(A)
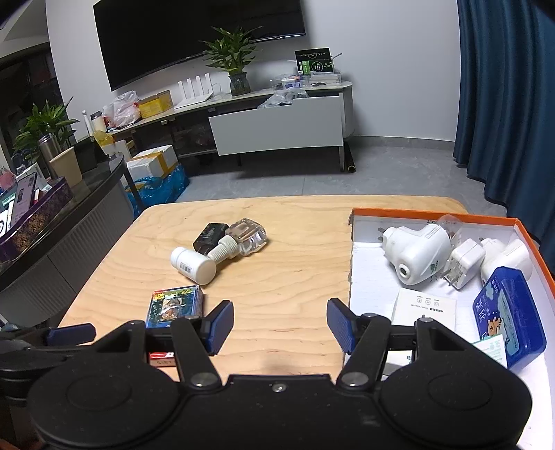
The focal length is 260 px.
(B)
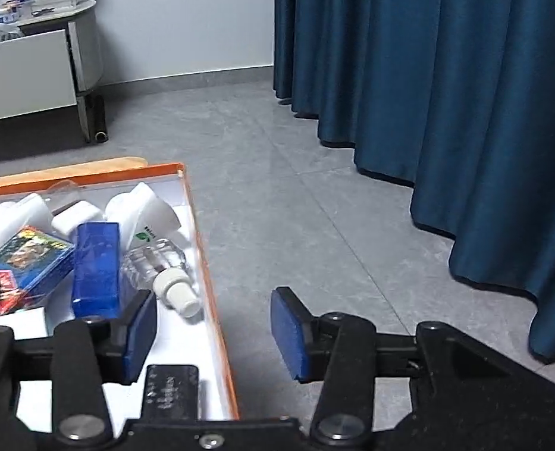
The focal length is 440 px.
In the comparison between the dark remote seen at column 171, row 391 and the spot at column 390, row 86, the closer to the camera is the dark remote seen at column 171, row 391.
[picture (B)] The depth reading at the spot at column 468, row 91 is 35.2 inches.
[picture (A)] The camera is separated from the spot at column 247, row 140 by 47.8 inches.
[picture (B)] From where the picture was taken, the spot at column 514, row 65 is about 27.9 inches away.
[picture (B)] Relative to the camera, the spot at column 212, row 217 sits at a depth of 44.5 inches.
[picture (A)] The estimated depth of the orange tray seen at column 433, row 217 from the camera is 10.3 inches.
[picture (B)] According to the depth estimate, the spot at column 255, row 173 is 51.4 inches from the camera.
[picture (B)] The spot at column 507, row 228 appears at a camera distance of 33.2 inches.
